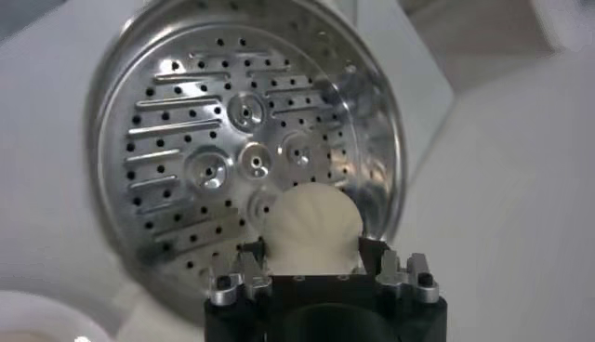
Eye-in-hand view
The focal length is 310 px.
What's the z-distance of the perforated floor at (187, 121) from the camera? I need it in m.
0.290 metres
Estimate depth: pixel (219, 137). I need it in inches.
12.1 inches
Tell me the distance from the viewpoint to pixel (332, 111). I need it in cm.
37.0 centimetres
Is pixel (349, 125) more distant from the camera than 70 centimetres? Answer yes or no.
no
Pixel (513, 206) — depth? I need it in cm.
46.1 centimetres
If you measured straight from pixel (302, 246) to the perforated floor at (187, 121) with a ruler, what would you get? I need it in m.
0.163 metres
